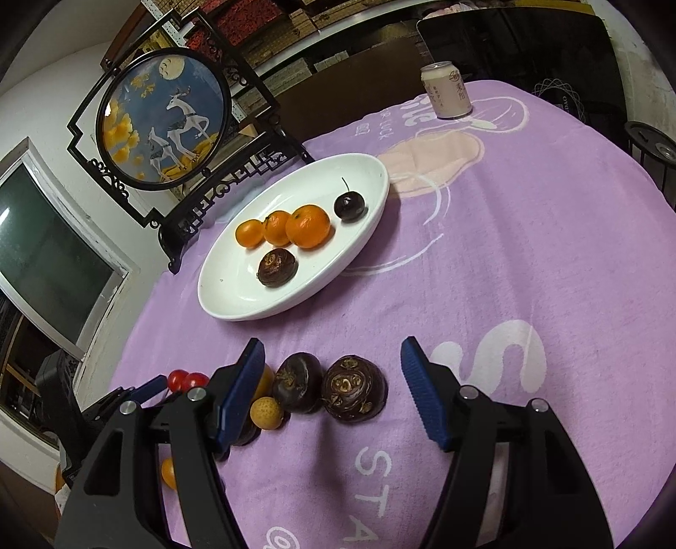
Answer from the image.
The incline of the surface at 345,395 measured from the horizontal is 11 deg.
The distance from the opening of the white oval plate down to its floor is 31mm.
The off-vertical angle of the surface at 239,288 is 81 deg.
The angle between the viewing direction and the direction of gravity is 50 deg.
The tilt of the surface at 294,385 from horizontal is 11 deg.
